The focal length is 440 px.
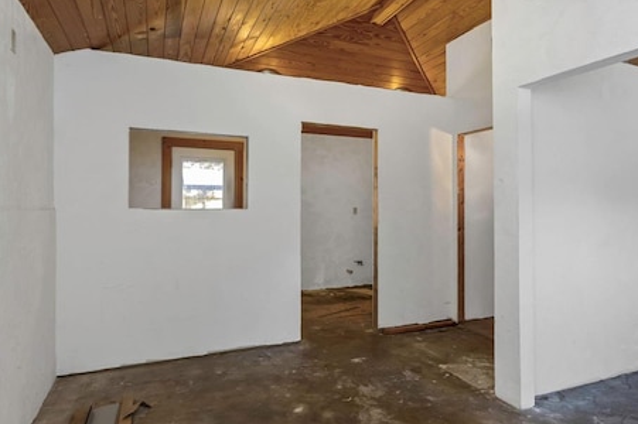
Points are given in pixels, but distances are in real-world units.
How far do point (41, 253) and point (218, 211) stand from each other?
1212 millimetres

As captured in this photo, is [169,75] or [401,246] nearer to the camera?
[169,75]

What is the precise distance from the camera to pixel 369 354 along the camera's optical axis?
3.60m

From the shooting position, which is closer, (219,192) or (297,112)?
(297,112)

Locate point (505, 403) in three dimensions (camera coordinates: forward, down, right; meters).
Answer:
(2.66, 1.17, 1.15)

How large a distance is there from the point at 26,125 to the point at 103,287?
133cm

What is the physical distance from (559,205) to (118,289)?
10.4 feet

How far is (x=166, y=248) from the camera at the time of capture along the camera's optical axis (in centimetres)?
353

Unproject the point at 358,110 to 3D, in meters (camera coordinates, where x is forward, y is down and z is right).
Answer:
(4.02, -0.96, 0.38)

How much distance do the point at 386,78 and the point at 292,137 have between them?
7.71ft

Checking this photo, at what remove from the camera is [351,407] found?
270cm

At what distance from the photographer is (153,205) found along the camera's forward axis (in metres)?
5.75

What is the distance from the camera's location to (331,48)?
5284 mm

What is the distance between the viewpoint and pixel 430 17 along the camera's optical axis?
449 centimetres

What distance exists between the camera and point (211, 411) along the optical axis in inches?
108

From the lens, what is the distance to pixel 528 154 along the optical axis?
8.29 feet

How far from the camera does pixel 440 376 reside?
3.11 metres

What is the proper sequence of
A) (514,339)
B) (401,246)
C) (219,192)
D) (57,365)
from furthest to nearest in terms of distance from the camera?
(219,192)
(401,246)
(57,365)
(514,339)

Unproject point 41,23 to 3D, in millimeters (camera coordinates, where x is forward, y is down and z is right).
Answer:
(2721, -1142, -1650)

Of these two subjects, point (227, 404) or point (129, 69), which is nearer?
point (227, 404)

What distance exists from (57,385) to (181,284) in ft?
3.20

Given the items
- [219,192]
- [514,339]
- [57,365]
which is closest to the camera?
[514,339]

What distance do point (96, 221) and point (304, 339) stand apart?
1.94 meters
